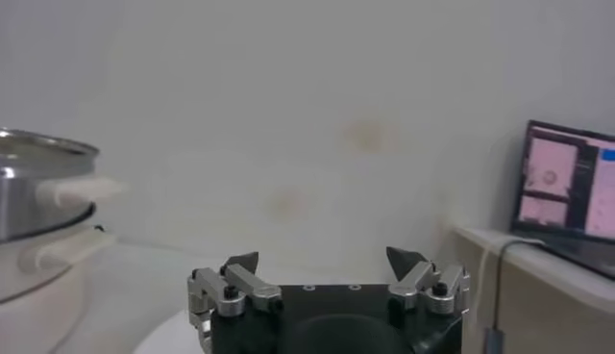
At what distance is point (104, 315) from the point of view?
1.403 feet

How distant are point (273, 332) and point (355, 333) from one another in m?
0.034

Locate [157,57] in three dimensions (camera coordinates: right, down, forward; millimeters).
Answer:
(-316, -260, 650)

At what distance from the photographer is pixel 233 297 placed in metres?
0.148

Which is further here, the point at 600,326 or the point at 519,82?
the point at 519,82

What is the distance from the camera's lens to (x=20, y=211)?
0.277 metres

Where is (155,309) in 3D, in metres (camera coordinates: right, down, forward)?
(-0.228, 0.186, 0.463)

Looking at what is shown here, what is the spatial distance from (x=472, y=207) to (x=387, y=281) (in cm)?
26.5

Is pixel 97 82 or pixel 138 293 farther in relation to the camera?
pixel 97 82

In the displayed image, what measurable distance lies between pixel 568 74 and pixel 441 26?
1.078 feet

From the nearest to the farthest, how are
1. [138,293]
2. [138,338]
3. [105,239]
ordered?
[105,239] < [138,338] < [138,293]

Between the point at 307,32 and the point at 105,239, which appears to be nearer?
the point at 105,239

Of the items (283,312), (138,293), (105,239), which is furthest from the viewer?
(138,293)

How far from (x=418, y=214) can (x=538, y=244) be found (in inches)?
9.20

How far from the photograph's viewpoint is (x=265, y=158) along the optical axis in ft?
2.222

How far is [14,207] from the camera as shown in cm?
27.3

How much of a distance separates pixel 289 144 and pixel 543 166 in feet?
1.860

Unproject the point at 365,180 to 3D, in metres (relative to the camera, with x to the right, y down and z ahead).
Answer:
(0.124, -0.006, 0.707)

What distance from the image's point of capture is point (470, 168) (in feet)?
2.397

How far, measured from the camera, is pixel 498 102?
716 millimetres

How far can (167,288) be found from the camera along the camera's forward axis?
52.6cm

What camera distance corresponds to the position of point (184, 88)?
0.659 m

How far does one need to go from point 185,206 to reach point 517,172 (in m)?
0.761
